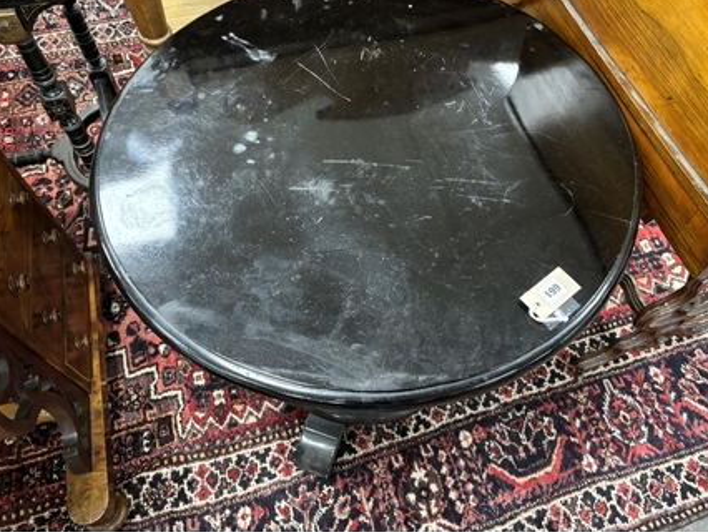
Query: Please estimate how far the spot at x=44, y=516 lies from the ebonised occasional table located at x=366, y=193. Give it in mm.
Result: The direct distance between the spot at x=44, y=516 and the ebonised occasional table located at x=366, y=193 works out to 699 millimeters.
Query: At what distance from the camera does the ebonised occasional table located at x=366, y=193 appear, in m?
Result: Seen from the camera, the ebonised occasional table located at x=366, y=193 lies at a depth of 1.068 meters.
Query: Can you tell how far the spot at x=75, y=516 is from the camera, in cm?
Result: The camera sees the spot at x=75, y=516 at a depth of 124.6 centimeters.
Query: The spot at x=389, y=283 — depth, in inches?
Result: The spot at x=389, y=283 is at a depth of 39.6 inches.
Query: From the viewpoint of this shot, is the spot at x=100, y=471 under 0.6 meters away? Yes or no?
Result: No.
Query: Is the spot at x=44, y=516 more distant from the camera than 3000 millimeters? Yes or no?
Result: No.
